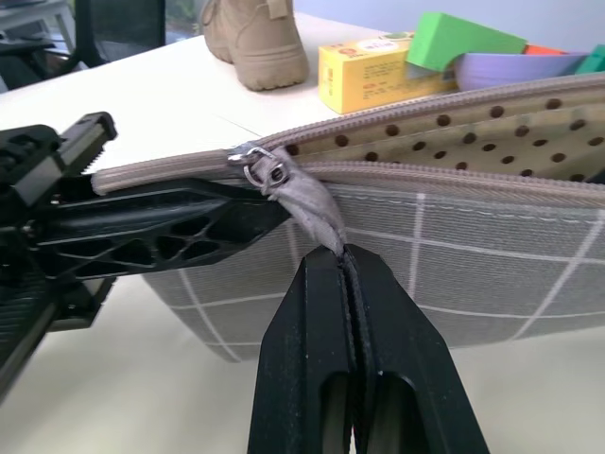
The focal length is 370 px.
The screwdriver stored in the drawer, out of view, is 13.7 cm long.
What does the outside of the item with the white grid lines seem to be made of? It seems to be made of woven fabric.
Check which of point column 312, row 333 and the grid pouch at pixel column 444, row 275 is farther from the camera. Between point column 312, row 333 and the grid pouch at pixel column 444, row 275, the one lying at greater depth is the grid pouch at pixel column 444, row 275.
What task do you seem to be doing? Pulling a pouch's zipper
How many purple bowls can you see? One
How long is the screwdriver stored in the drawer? 13.7 cm
Say the depth of point column 330, row 192. A rough figure will do. Point column 330, row 192 has a depth from the camera of 10 cm.
